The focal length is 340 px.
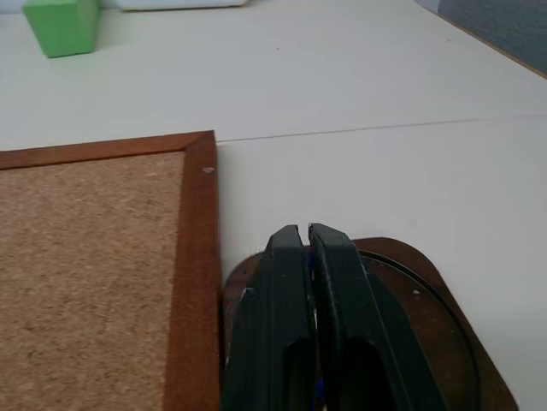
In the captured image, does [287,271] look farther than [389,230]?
No

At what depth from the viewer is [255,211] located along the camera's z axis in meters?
0.177

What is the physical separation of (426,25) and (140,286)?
1.474ft

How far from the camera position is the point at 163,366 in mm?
111

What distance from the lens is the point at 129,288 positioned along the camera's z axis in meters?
0.133

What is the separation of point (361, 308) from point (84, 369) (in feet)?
0.326

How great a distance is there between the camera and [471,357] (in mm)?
113

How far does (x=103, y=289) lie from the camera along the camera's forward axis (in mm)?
133

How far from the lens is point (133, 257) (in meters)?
0.145

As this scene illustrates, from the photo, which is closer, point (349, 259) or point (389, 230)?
point (349, 259)

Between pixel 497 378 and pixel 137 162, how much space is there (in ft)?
0.633

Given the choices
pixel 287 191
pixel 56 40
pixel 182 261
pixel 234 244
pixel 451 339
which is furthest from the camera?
pixel 56 40

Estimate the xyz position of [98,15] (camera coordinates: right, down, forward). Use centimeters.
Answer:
(-23.0, -25.5, 44.6)

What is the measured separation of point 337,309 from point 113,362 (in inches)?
3.48

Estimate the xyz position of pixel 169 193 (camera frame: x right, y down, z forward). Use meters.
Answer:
(-0.052, -0.006, 0.174)

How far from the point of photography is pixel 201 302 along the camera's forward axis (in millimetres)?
126

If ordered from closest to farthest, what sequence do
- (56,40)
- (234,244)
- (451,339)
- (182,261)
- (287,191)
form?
(451,339) < (182,261) < (234,244) < (287,191) < (56,40)

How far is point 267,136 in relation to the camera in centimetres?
23.1

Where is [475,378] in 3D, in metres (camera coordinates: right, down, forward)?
(0.067, 0.056, 0.108)

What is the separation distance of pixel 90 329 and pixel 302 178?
0.129m

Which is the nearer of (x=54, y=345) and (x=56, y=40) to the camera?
(x=54, y=345)

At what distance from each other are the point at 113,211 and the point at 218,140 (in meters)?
0.089

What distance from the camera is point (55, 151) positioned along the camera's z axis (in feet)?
0.662
